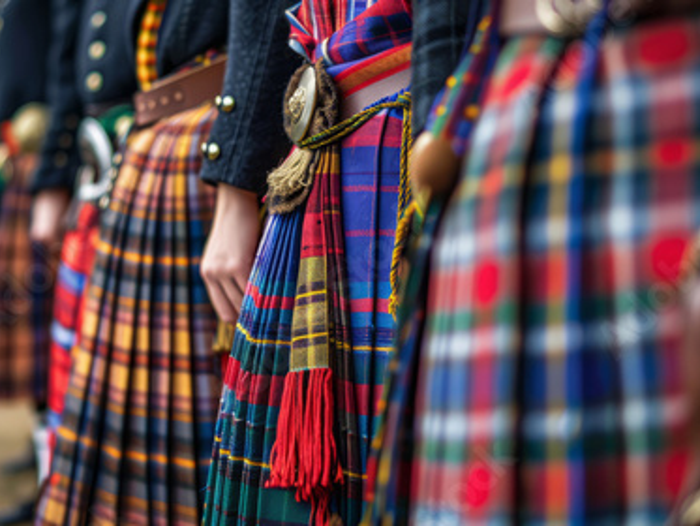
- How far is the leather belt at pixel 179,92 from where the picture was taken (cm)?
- Roughly 220.9 centimeters
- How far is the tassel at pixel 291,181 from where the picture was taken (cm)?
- Roughly 179.9 centimeters
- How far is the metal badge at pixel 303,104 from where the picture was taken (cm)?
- Roughly 179.4 centimeters
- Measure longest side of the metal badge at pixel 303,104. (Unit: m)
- Roughly 0.101 meters
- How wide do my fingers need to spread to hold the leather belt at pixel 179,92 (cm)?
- Roughly 5.7 centimeters
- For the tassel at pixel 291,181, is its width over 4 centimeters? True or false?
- True
